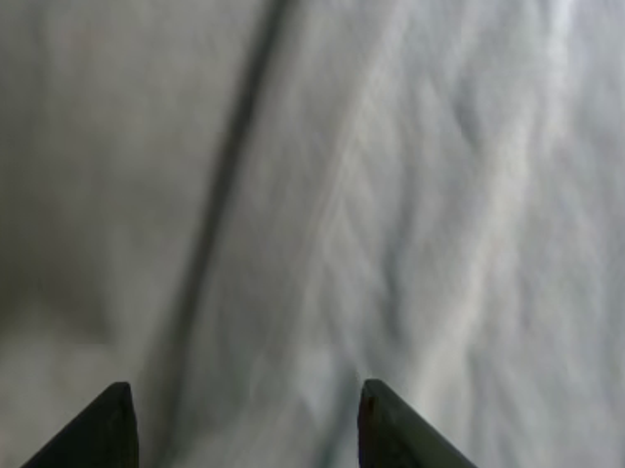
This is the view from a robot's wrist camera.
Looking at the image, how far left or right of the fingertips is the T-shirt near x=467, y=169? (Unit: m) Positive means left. -0.043
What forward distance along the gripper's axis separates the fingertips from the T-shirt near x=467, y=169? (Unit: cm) 2.8
